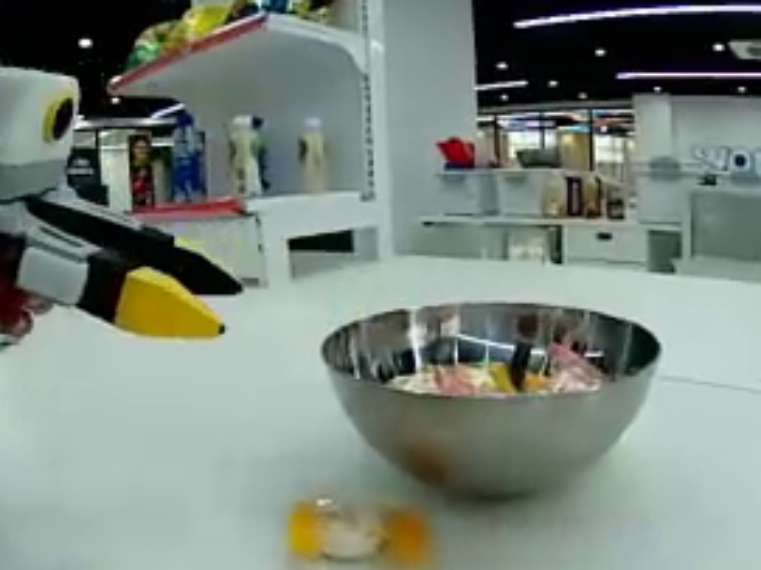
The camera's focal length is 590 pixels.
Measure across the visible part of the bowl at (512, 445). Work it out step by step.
Actual size: about 15.6 cm
Edges: (341, 400), (644, 400)
Size in pixels = 644 - 341 = 303 px
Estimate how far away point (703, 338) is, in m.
0.64
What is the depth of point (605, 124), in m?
5.65
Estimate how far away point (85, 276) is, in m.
0.24
